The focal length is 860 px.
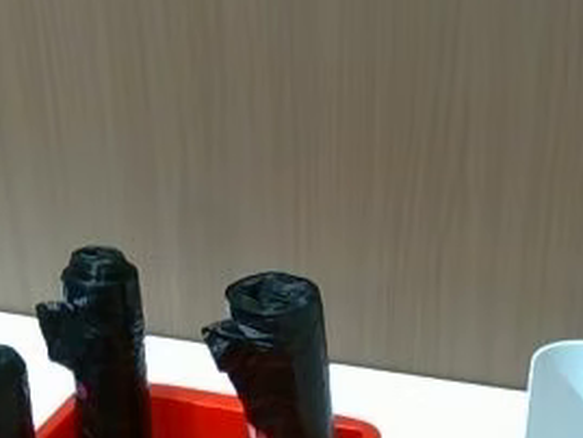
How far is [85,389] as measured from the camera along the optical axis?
44.5 cm

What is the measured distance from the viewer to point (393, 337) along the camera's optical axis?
0.64m

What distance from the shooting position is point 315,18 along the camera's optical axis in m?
0.58

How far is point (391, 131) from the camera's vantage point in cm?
59.0

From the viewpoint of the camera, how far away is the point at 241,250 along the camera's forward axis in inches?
25.76

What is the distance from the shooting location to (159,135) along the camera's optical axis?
64.2cm

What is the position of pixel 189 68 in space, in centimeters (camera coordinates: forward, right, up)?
(61.6, -7.3, 10.8)

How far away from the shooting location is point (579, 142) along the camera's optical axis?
0.56m

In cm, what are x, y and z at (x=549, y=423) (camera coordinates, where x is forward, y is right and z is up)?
(45.1, 13.7, -10.9)

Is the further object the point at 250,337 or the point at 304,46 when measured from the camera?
the point at 304,46

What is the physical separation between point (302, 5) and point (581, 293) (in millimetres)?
276

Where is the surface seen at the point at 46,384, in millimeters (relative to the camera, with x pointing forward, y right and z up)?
(636, -184, -125)

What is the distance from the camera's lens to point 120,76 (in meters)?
0.63

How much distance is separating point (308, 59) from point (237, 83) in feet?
0.18

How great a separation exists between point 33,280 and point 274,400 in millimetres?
389

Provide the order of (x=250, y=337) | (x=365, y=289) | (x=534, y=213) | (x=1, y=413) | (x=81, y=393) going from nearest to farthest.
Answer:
1. (x=1, y=413)
2. (x=250, y=337)
3. (x=81, y=393)
4. (x=534, y=213)
5. (x=365, y=289)

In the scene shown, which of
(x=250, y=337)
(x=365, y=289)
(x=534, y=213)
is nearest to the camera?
(x=250, y=337)

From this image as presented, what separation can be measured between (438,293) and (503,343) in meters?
0.06

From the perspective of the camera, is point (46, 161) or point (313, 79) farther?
point (46, 161)

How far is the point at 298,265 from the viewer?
2.118 ft

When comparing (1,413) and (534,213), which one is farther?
(534,213)

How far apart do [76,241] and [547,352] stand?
0.40 meters

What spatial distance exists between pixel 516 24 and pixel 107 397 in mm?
337
